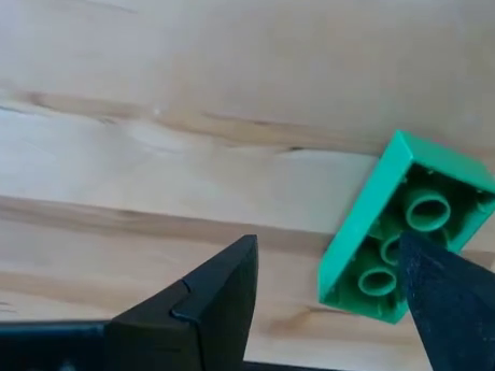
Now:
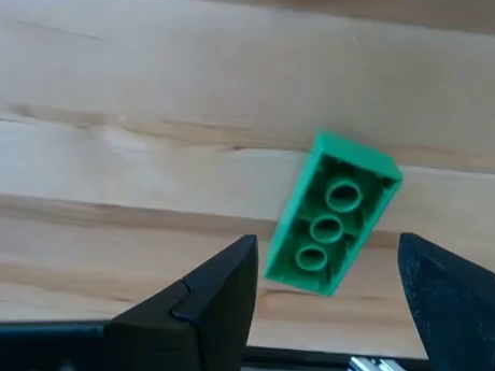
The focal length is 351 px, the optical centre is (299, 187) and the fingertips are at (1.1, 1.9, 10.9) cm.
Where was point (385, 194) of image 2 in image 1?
[482, 211]
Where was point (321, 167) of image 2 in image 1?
[406, 177]
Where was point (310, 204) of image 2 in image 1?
[385, 221]
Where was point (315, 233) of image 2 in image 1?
[387, 255]
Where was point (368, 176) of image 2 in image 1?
[462, 190]
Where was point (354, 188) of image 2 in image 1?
[443, 203]
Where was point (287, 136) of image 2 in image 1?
[356, 136]
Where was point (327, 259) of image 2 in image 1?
[396, 284]
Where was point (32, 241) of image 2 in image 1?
[45, 249]
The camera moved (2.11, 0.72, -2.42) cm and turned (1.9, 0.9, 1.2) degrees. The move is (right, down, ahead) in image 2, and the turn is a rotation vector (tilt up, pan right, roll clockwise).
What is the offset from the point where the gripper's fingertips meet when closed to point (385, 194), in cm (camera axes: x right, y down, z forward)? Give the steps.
Match in image 1: (482, 211)
Lens distortion: small
With the camera's turn undone = (482, 211) rotated by (-1.9, -0.9, -1.2) degrees = (476, 219)
Parallax in x = 476 - 385 = 91 px
Pixels from centre = 476 - 299 = 177 px
Depth = (focal length · move right - pixels from centre · move ahead) / parallax = (351 · 2.11 - 177 · (-2.42)) / 91 = (740.61 - (-428.34)) / 91 = 1168.95 / 91 = 12.8 cm
Right of the camera = (x - centre x) · depth / focal length = (385 - 299) · 12.8 / 351 = 3.1 cm
Down from the camera = (y - centre y) · depth / focal length = (194 - 187) · 12.8 / 351 = 0.3 cm
From the fingertips = (right, down, depth) - fingertips = (3.1, 0.3, 12.8) - (1.1, 1.9, 10.9) = (2.0, -1.6, 1.9) cm
If I closed now, would that point be between the fingertips? no
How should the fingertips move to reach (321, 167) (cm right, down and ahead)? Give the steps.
Match in image 1: (406, 177)
Lens distortion: small
With the camera's turn undone = (406, 177) rotated by (-1.9, -0.9, -1.2) degrees = (400, 186)
Parallax in x = 400 - 321 = 79 px
Pixels from centre = 400 - 299 = 101 px
Depth = (focal length · move right - pixels from centre · move ahead) / parallax = (351 · 2.11 - 101 · (-2.42)) / 79 = (740.61 - (-244.42)) / 79 = 985.03 / 79 = 12.5 cm
Right of the camera = (x - centre x) · depth / focal length = (321 - 299) · 12.5 / 351 = 0.8 cm
Down from the camera = (y - centre y) · depth / focal length = (167 - 187) · 12.5 / 351 = -0.7 cm
From the fingertips = (right, down, depth) - fingertips = (0.8, -0.7, 12.5) - (1.1, 1.9, 10.9) = (-0.3, -2.6, 1.6) cm
If I closed now, would that point be between the fingertips? no
